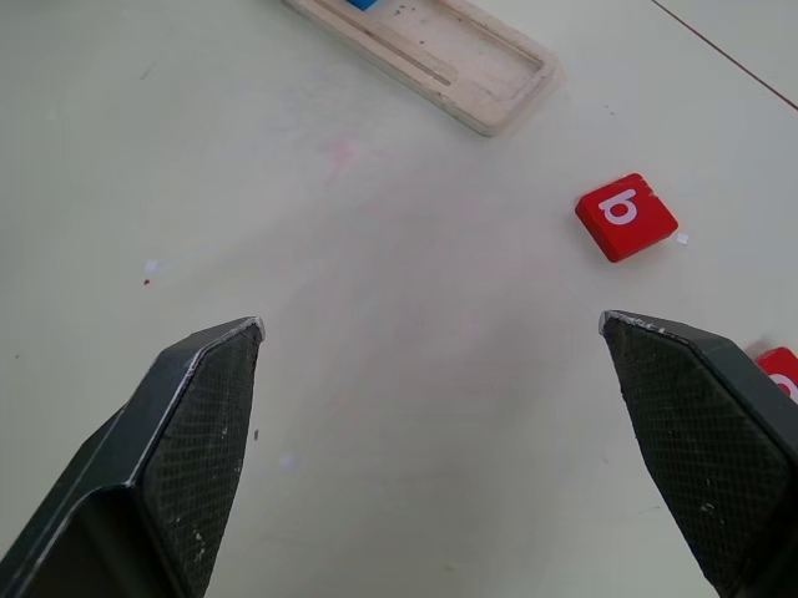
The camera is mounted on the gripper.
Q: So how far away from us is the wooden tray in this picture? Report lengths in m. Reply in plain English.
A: The depth is 0.236 meters.
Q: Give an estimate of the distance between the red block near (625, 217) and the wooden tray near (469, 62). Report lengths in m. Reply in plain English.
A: 0.107 meters
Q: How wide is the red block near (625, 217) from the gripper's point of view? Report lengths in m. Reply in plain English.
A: Close to 0.030 meters.
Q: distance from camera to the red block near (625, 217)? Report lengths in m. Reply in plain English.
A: Around 0.196 meters.
